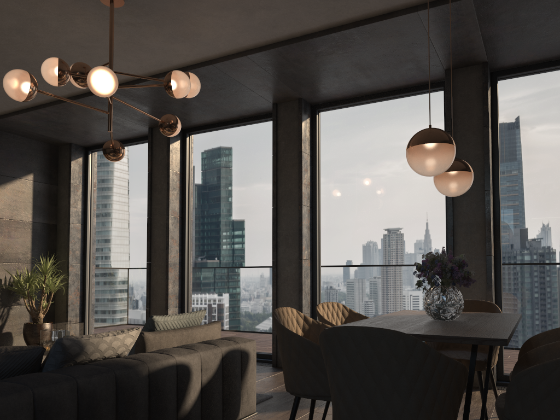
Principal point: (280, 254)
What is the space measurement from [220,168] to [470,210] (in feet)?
10.4

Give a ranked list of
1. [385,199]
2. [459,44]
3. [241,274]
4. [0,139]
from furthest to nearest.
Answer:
1. [0,139]
2. [241,274]
3. [385,199]
4. [459,44]

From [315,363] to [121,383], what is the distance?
935 millimetres

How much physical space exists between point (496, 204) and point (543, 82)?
3.94 feet

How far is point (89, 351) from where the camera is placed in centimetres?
233

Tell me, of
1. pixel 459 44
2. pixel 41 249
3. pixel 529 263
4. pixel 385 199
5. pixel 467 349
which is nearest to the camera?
pixel 467 349

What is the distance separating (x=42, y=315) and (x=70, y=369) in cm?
508

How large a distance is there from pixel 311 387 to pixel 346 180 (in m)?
3.38

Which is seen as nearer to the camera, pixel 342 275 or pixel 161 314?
pixel 342 275

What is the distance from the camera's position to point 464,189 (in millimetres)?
2961

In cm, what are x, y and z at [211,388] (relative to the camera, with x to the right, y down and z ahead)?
(-40, 79, 284)

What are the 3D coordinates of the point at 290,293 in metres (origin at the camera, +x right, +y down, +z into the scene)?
(0.12, 0.44, 5.39)

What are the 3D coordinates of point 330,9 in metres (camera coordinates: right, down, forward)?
(0.38, -1.87, 3.70)

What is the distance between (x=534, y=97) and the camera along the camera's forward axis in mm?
4549

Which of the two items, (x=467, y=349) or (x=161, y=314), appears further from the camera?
(x=161, y=314)

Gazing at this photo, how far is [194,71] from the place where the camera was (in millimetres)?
4697

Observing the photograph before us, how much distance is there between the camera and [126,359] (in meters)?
2.44

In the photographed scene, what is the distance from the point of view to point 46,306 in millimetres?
6634

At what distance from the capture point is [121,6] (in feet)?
12.0

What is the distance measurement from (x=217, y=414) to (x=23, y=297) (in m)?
4.96

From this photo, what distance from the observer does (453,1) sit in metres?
3.52

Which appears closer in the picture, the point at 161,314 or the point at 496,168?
the point at 496,168

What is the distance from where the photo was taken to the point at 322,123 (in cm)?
558
